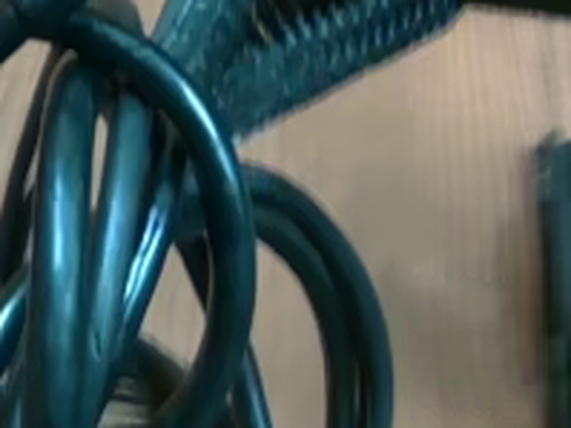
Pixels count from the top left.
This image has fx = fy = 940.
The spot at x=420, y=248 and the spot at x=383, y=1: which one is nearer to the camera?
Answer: The spot at x=383, y=1
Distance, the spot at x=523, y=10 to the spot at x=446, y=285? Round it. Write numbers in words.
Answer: Thirteen inches
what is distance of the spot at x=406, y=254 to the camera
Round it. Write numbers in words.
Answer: Twenty inches
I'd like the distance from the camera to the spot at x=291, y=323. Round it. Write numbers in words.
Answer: Nineteen inches
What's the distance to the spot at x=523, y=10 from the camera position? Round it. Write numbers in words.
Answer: Seven inches
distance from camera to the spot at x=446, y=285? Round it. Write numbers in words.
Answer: Twenty inches
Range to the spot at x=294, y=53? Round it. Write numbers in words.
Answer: Six inches
